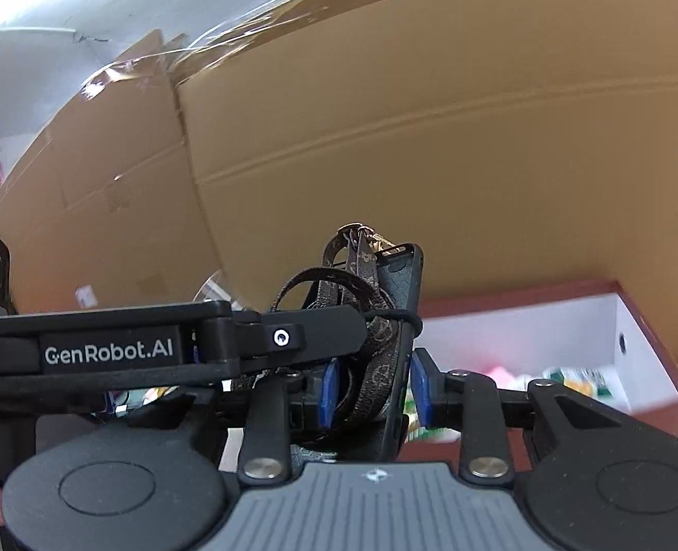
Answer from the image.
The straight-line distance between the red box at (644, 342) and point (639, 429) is 269 millimetres.
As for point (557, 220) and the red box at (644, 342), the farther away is point (557, 220).
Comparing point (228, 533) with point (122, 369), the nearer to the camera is point (228, 533).
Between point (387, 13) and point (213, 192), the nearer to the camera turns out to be point (387, 13).
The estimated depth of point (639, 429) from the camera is 55 millimetres.
